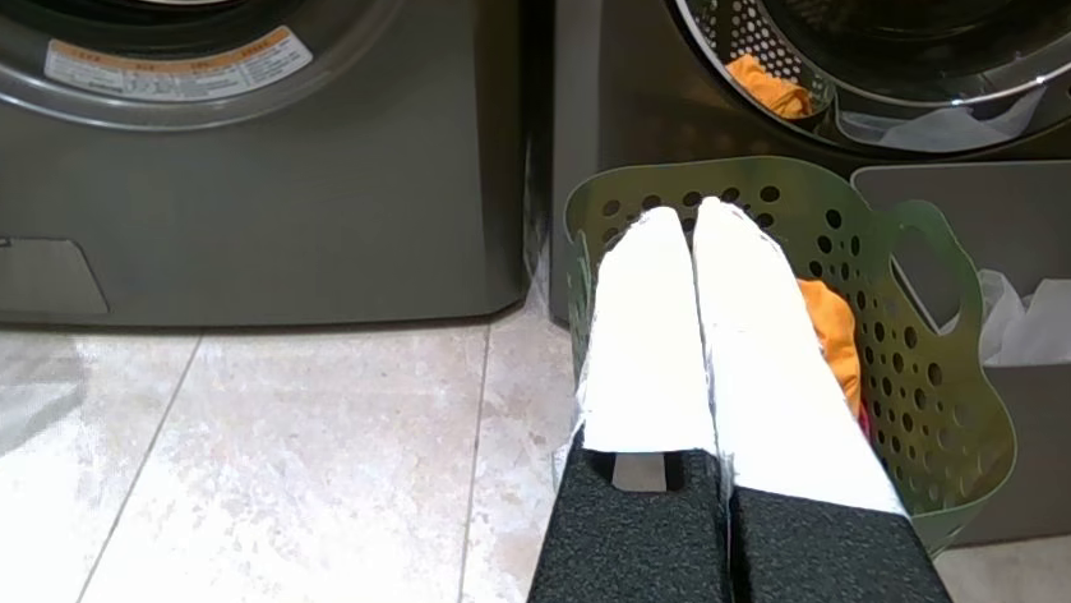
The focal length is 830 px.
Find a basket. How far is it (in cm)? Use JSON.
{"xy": [943, 436], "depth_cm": 63.5}
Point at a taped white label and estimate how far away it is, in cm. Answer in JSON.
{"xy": [245, 68], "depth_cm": 79.0}
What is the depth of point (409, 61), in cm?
78.1
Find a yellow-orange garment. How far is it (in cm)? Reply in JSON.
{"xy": [785, 97], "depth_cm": 79.0}
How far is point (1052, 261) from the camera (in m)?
0.916
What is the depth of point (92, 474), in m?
0.823
